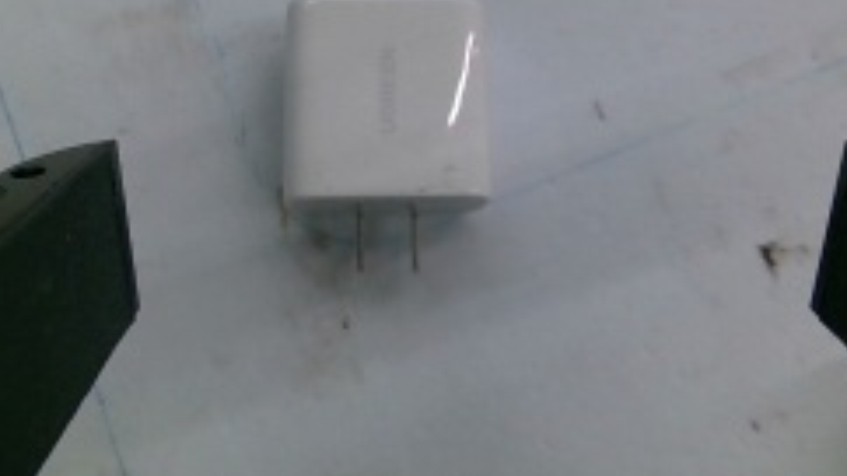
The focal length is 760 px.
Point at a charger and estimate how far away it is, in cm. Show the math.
Position in the image: (383, 89)
Edge pixels: (285, 133), (484, 133)
Apparent size = 484 - 285 = 199 px
Physical size ~ 4.4 cm
Distance from the camera = focal length * physical size / apparent size = 760 * 4.4 / 199 = 16.8 cm
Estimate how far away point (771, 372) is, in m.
0.191
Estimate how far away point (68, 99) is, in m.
0.195
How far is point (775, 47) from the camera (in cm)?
21.1
